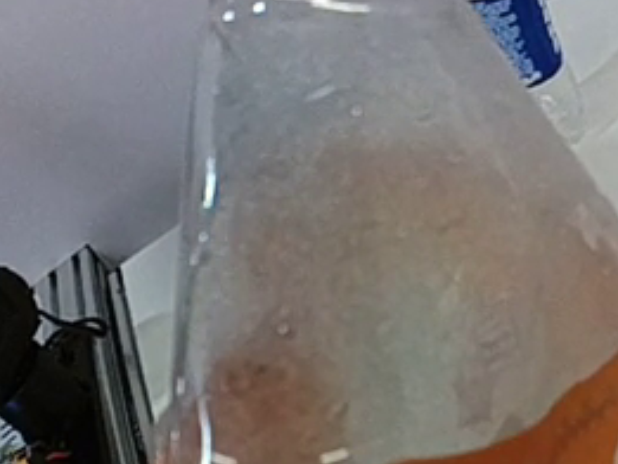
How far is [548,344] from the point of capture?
0.059 metres

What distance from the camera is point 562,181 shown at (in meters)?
0.069

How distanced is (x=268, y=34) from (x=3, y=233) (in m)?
0.753

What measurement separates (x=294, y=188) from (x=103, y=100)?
702 mm

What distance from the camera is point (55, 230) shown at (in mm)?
777

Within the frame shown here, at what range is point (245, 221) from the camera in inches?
2.50

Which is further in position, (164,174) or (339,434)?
(164,174)

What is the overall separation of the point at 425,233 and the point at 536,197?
12 mm

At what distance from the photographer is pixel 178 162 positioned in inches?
30.91

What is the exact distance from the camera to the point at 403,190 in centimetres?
6.3

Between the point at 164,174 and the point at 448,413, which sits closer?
the point at 448,413

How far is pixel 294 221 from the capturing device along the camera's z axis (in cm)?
6.2

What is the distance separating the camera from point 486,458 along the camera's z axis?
0.053 m

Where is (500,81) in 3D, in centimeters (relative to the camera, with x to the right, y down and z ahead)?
(1.7, -1.4, 7.1)

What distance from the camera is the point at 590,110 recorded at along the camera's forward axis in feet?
1.906

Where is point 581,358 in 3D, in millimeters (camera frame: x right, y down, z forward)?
(21, 10, 61)

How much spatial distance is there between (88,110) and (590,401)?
719mm

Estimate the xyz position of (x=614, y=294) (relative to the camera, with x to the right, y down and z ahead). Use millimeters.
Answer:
(26, 5, 66)

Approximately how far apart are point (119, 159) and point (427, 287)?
28.93 inches
